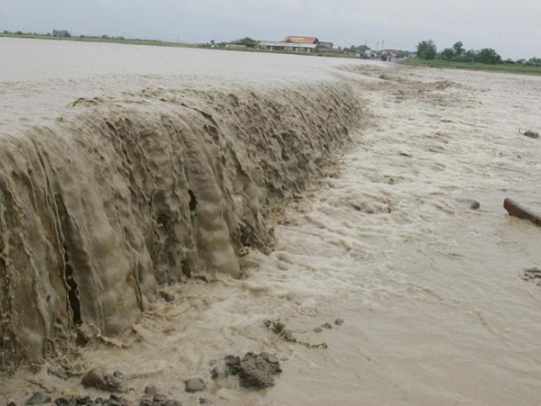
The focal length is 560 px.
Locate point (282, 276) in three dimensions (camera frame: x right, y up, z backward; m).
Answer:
(0.12, -0.75, -5.71)

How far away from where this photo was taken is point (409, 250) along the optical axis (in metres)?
6.74

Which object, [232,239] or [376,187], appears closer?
[232,239]

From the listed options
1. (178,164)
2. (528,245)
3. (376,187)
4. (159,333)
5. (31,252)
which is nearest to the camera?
(31,252)

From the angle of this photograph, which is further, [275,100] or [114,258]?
[275,100]

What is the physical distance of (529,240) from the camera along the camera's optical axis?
7.41 m

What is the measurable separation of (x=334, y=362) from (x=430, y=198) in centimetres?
538

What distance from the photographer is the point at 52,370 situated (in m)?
3.63

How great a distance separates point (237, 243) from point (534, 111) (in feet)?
70.0

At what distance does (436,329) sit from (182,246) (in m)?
2.45

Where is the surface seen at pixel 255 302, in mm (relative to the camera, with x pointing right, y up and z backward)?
(-134, -909, -5116)

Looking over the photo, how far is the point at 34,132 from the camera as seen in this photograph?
4256mm

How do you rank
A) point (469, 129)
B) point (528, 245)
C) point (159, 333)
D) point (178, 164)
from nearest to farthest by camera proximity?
1. point (159, 333)
2. point (178, 164)
3. point (528, 245)
4. point (469, 129)

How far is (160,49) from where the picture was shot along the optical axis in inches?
1613

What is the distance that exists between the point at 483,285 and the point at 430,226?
2.00 meters

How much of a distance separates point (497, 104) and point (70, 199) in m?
24.3

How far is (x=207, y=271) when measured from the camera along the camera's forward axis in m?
5.62

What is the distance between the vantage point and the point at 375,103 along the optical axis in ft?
68.3

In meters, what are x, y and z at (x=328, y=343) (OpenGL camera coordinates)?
(0.46, -1.12, -4.48)

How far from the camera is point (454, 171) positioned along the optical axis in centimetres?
1120

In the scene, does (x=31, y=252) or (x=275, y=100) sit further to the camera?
(x=275, y=100)

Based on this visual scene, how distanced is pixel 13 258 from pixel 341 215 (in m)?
5.11

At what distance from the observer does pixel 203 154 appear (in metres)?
6.05
